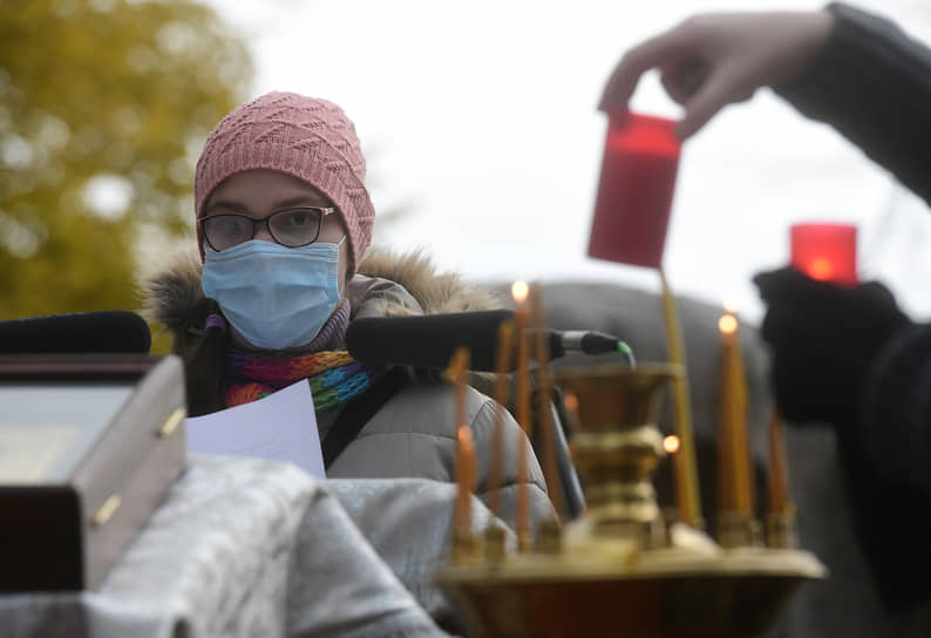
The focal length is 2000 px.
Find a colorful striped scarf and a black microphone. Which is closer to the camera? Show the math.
Colorful striped scarf: pixel (291, 370), depth ≈ 235.8 cm
Black microphone: pixel (454, 336), depth ≈ 178.3 cm
Compare the depths: 178.3 < 235.8
Closer: black microphone
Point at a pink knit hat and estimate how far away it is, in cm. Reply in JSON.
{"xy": [292, 153], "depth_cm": 245.6}
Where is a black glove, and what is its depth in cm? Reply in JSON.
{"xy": [823, 341], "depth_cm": 135.0}
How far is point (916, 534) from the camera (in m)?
1.434
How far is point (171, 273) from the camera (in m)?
2.540
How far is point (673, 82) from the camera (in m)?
1.460
